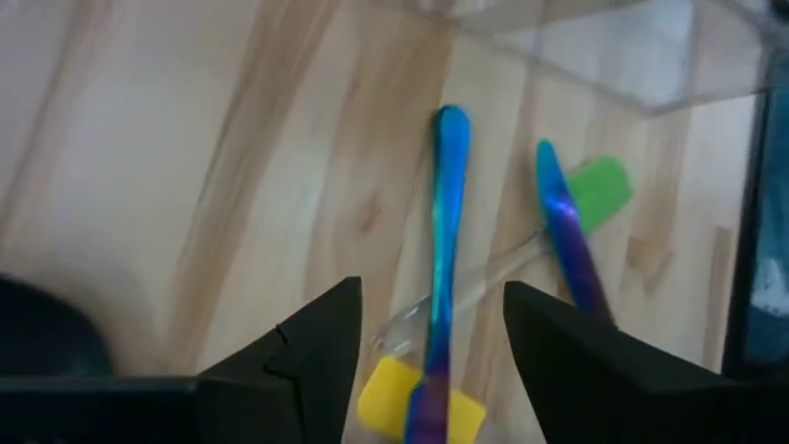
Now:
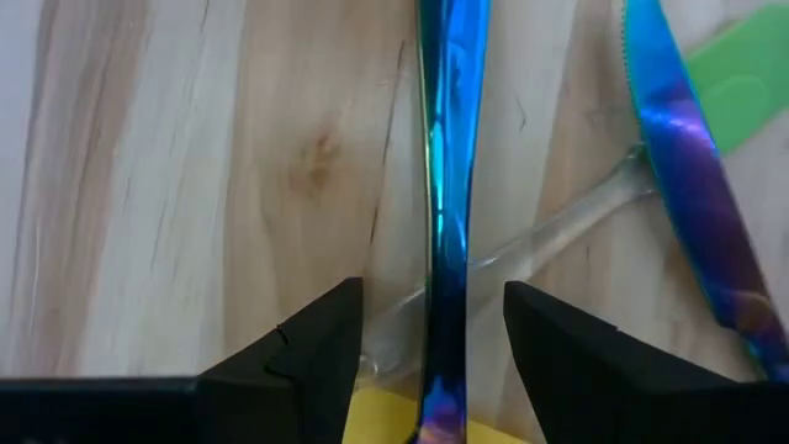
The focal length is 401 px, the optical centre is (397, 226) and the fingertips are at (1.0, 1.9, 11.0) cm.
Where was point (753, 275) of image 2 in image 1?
[602, 299]
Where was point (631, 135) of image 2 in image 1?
[540, 218]
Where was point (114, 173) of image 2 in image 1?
[249, 214]
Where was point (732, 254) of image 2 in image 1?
[591, 287]
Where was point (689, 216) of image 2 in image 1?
[570, 266]
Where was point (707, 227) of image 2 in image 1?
[577, 270]
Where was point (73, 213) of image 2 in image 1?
[221, 235]
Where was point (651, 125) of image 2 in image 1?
[550, 214]
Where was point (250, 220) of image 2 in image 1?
[325, 250]
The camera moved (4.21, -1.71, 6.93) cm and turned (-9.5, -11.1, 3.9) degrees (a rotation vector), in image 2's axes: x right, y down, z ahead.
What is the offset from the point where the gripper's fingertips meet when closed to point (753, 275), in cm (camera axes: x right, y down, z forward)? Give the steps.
Match in image 1: (602, 299)
Lens distortion: small
With the camera's turn undone = (602, 299) rotated by (9.5, 11.1, -3.9) degrees = (711, 218)
Shift in y = 218 - 275 = -57 px
Pixels from centre = 218 - 226 = -8 px
Depth = (focal length * move down - pixels from centre * move ahead) / shift = (401 * (-1.71) - (-8) * 6.93) / (-57) = (-685.71 - (-55.44)) / (-57) = -630.27 / (-57) = 11.1 cm
Right of the camera ~ 10.0 cm
Down from the camera ~ 1.4 cm
Offset = (right, down, depth) - fingertips = (10.0, 1.4, 11.1) - (1.0, 1.9, 11.0) = (9.0, -0.5, 0.1) cm
Between the fingers? no
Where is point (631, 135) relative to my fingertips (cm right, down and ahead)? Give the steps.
Match in image 1: (540, 218)
Lens distortion: small
With the camera's turn undone = (540, 218) rotated by (9.5, 11.1, -3.9) degrees = (636, 133)
Shift in x = 636 - 631 = 5 px, too small to triangulate
Depth ~ 12.2 cm
Right of the camera = (x - centre x) * depth / focal length = (631 - 397) * 12.2 / 401 = 7.1 cm
Down from the camera = (y - centre y) * depth / focal length = (135 - 226) * 12.2 / 401 = -2.8 cm
Offset = (right, down, depth) - fingertips = (7.1, -2.8, 12.2) - (1.0, 1.9, 11.0) = (6.1, -4.7, 1.2) cm
Between the fingers? no
